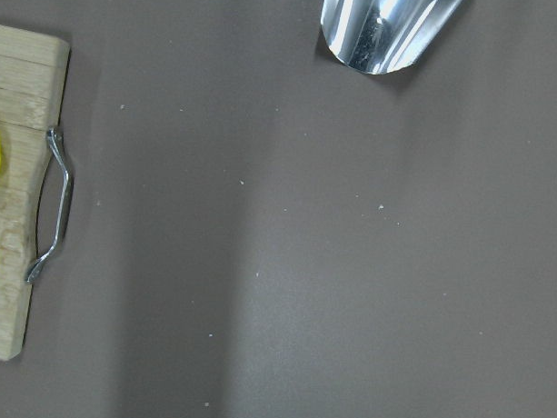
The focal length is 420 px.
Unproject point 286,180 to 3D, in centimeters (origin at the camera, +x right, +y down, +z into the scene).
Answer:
(0.6, -2.1, 30.9)

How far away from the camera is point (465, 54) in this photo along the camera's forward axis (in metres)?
0.292

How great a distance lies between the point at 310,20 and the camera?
0.296m

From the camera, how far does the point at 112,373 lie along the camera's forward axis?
333mm

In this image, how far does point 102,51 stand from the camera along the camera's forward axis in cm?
30.5

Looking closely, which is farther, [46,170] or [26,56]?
[46,170]

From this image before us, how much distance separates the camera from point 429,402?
0.323 m

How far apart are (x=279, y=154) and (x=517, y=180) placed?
0.173m

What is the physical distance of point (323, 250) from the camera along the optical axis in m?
0.313

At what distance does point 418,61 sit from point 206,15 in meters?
0.154

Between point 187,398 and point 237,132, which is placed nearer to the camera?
point 237,132

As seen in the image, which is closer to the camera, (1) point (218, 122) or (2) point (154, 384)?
(1) point (218, 122)

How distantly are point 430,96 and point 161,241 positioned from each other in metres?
0.223

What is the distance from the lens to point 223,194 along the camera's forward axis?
1.026 ft

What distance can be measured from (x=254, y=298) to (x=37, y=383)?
18.8cm

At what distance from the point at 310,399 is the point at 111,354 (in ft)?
0.522

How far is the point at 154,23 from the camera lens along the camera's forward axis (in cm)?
30.1

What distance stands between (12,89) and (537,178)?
377mm

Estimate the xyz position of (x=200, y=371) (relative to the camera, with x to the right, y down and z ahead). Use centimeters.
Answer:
(-6.1, 12.6, 32.9)

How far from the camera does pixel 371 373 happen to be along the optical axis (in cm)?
32.3

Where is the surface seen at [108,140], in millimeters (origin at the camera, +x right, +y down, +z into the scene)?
(-126, -51, 312)
